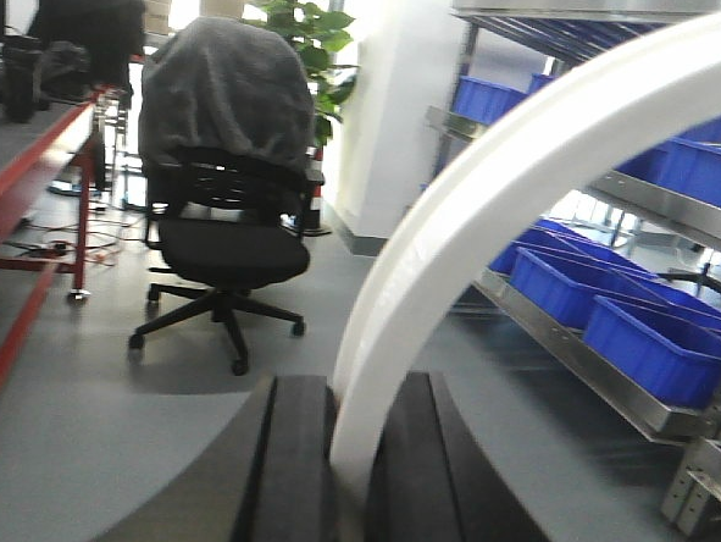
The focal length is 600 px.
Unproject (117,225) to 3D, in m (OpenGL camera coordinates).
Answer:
(-1.208, 0.227, -2.965)

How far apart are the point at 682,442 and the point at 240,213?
1.698 m

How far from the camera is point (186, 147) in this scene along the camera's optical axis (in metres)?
2.095

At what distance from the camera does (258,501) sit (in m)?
0.079

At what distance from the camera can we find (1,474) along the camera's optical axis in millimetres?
1442

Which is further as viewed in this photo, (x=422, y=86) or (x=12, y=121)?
(x=422, y=86)

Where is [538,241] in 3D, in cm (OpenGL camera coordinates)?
(77.6, 13.2, -267.7)

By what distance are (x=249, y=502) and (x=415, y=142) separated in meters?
3.035

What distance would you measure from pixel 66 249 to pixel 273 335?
973 millimetres

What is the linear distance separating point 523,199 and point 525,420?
2.178 m

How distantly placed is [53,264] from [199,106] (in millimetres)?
786

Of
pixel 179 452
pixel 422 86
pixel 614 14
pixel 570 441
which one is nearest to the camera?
pixel 179 452

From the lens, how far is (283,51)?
2.185 m

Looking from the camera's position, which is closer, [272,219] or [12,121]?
[12,121]

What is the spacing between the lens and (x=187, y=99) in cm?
205.4

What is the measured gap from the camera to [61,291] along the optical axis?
2.275 metres

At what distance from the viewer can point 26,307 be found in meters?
1.879

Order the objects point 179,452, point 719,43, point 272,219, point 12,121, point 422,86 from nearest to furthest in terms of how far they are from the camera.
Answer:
point 719,43 → point 12,121 → point 179,452 → point 272,219 → point 422,86

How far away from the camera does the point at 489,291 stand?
238.3 centimetres

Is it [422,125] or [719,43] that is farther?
[422,125]

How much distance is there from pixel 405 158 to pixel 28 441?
2.095 m

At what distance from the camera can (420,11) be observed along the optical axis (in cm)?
280.6

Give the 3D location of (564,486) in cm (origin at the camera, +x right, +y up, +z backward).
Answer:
(59.8, -63.3, -185.2)
